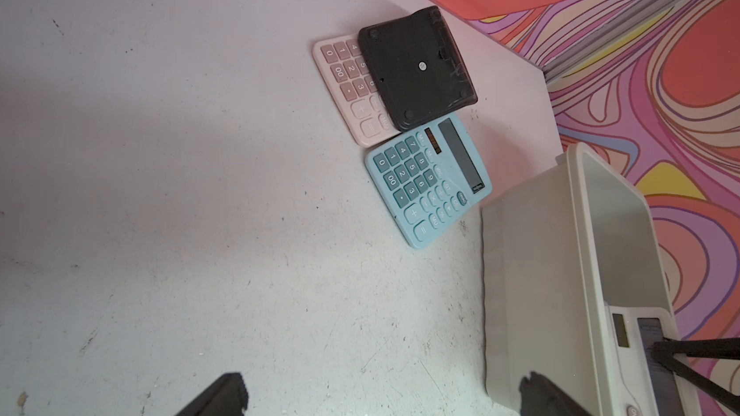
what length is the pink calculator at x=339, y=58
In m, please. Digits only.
0.123

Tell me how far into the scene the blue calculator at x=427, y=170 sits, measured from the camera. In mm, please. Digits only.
356

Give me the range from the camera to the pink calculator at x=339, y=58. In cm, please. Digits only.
33.3

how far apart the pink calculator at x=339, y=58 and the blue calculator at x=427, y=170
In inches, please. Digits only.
6.1

